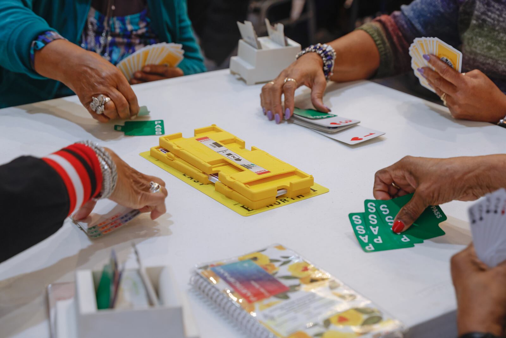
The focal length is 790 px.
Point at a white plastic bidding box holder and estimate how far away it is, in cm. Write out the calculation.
Location: (263, 60)
Edges: (230, 69), (300, 48)
Size in the image = √((300 - 230)² + (69 - 48)²) = 73 px
Real size ≈ 11.7 cm
Distance from the camera = focal length · real size / size in the image = 790 · 11.7 / 73 = 126.6 cm
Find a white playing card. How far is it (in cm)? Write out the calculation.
Location: (354, 135)
Edges: (315, 130), (384, 134)
Size in the image = √((384 - 315)² + (134 - 130)²) = 69 px
Real size ≈ 9.3 cm
Distance from the camera = focal length · real size / size in the image = 790 · 9.3 / 69 = 106.5 cm
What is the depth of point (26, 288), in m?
0.757
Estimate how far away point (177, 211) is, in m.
0.874
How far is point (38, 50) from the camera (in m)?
1.095
